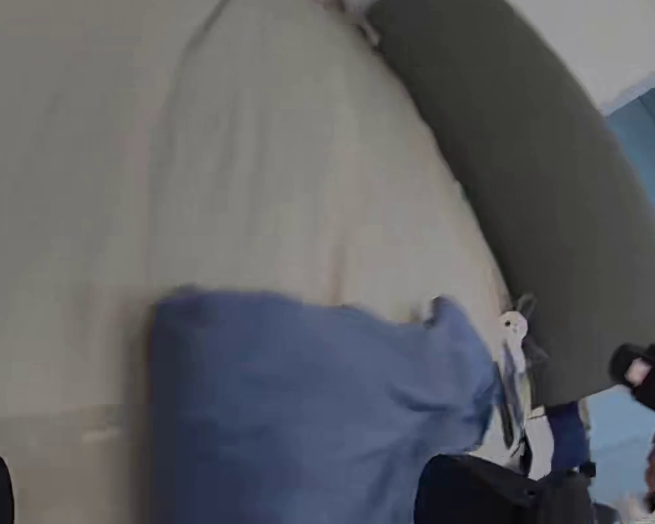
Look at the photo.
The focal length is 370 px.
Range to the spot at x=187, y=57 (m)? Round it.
0.25 metres
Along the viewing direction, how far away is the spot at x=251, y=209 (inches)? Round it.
9 inches
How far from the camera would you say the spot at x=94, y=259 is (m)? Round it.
0.13 metres
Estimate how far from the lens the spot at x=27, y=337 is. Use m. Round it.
0.10 metres
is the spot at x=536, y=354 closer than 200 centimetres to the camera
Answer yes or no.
Yes
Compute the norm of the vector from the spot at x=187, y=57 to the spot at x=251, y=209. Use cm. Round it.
14 centimetres
